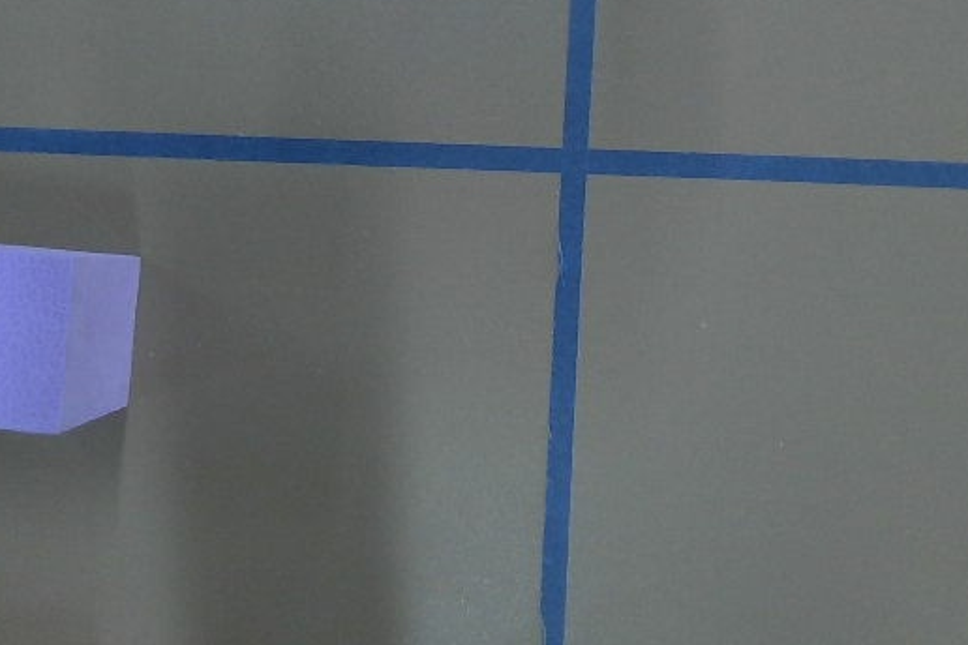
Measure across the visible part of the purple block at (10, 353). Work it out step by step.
Physical size ≈ 6.2 cm
Edges: (4, 430), (20, 247)
Size in pixels = √((20 − 4)² + (430 − 247)²) = 184 px
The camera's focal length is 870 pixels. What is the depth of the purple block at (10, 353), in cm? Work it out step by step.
Depth = focal length × physical size ÷ size in pixels = 870 × 6.2 ÷ 184 = 29.3 cm
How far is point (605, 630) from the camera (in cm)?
34.5
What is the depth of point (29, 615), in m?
0.354
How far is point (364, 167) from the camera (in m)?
0.346
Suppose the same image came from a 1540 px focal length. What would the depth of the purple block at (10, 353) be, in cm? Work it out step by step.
Depth = focal length × physical size ÷ size in pixels = 1540 × 6.2 ÷ 184 = 51.9 cm
